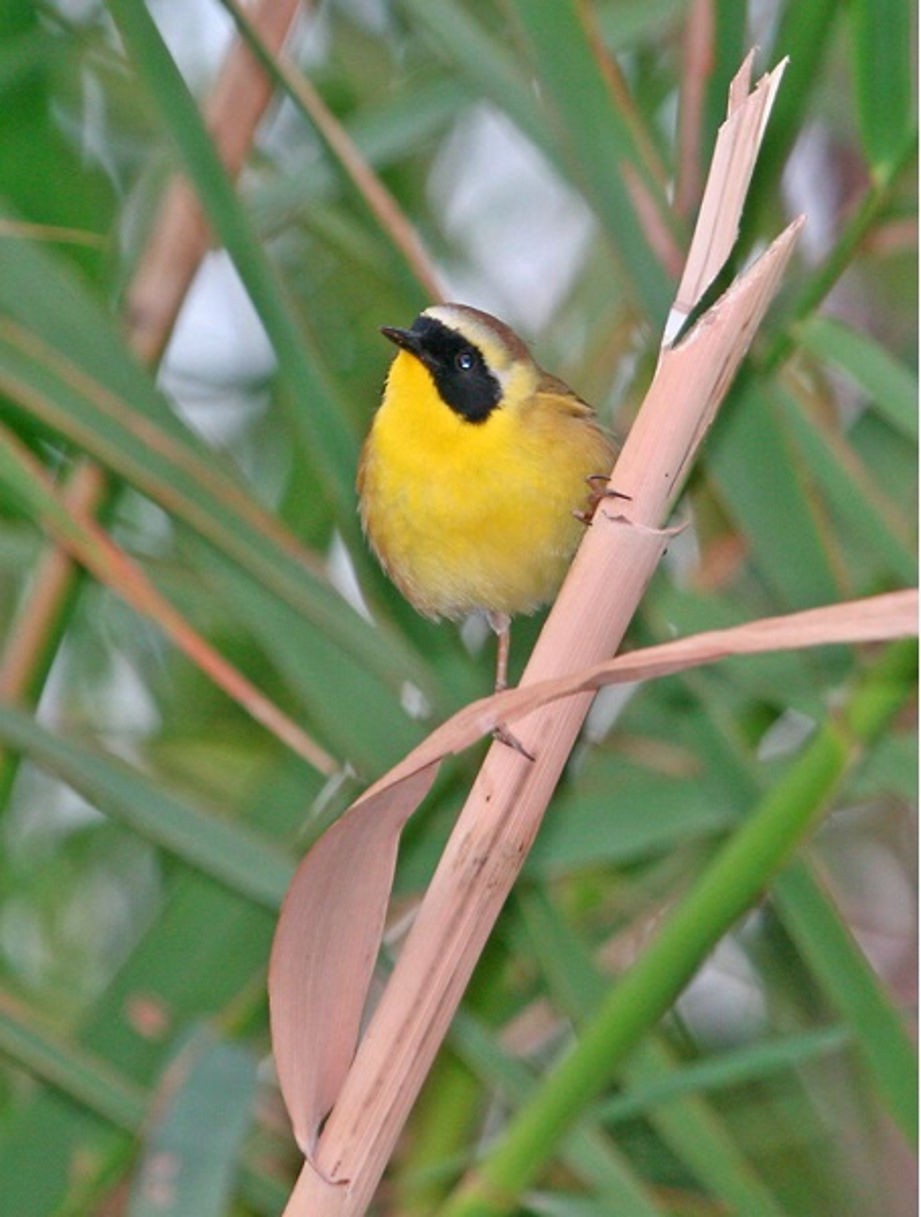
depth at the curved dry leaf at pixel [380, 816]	0.451 metres
